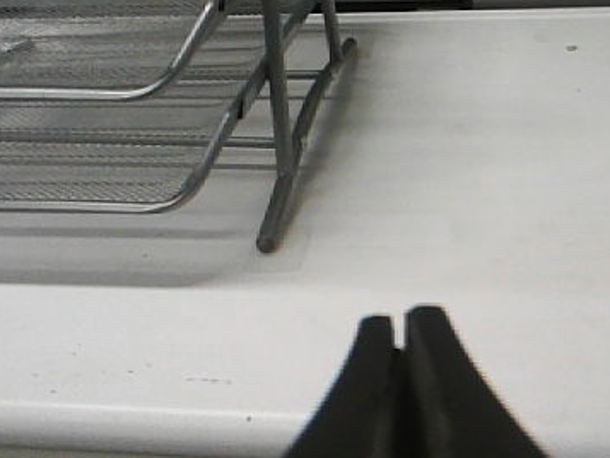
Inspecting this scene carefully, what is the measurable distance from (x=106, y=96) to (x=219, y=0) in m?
0.07

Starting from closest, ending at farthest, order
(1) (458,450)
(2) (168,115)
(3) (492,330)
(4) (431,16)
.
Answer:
1. (1) (458,450)
2. (3) (492,330)
3. (2) (168,115)
4. (4) (431,16)

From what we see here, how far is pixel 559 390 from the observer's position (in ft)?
1.15

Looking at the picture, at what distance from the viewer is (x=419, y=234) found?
1.482 ft

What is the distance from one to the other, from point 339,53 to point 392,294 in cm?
26.2

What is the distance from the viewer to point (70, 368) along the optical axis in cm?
40.1

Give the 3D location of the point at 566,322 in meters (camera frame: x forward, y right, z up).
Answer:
(0.382, 0.120, -0.043)

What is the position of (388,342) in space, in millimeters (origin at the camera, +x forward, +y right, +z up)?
(104, 10, -14)

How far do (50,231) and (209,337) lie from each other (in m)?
0.14

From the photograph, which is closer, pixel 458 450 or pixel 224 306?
pixel 458 450

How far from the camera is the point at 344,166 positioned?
0.52 metres

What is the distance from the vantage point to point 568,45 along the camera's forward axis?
2.069ft

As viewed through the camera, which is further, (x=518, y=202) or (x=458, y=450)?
(x=518, y=202)

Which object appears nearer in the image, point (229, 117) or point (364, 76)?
point (229, 117)

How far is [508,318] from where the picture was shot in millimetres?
389

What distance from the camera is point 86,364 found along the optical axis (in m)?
0.40

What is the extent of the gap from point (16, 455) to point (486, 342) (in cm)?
21.0

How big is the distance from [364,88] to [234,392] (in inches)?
11.72

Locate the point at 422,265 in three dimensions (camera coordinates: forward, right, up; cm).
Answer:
(42.9, 6.0, -1.9)

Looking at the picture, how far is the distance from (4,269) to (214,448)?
0.18 metres

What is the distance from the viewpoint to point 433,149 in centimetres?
52.6

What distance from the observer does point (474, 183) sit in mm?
487

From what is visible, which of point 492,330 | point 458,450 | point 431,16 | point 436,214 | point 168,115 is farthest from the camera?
point 431,16
